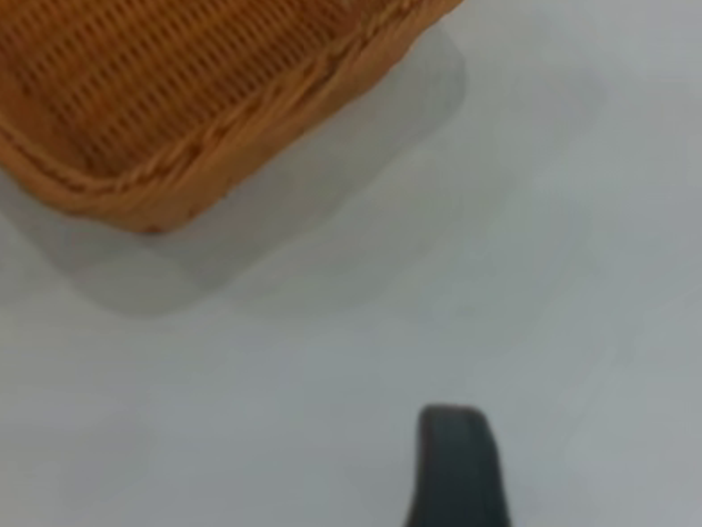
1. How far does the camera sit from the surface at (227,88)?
around 18.1 inches
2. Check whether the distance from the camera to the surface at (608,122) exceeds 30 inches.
nope
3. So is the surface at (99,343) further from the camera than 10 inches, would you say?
yep
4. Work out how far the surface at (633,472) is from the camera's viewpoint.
around 16.8 inches
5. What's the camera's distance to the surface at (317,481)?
around 16.4 inches
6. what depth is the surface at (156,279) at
around 17.5 inches
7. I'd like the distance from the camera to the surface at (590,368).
around 17.4 inches
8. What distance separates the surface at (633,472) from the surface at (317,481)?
around 4.8 inches
